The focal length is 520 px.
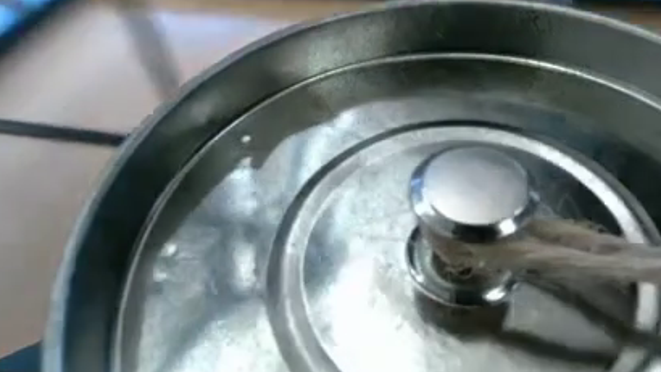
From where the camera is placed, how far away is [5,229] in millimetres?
311

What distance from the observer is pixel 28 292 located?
0.911 feet

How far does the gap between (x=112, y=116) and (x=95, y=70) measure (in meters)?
0.068

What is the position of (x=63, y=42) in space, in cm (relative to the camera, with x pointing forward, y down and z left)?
(45.4, -11.9, 21.8)

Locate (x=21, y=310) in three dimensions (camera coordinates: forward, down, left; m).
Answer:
(0.271, 0.060, 0.149)

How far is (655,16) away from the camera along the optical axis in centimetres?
37.2

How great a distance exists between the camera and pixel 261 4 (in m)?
0.459

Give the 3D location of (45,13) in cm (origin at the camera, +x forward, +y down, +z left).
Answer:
(49.5, -15.6, 25.4)

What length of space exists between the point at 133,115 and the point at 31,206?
0.087 metres

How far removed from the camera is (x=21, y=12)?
48.2 centimetres

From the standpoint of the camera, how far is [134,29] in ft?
1.495

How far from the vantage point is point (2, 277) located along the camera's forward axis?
0.287m

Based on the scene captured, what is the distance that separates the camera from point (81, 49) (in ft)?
1.457

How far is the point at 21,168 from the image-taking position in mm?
347
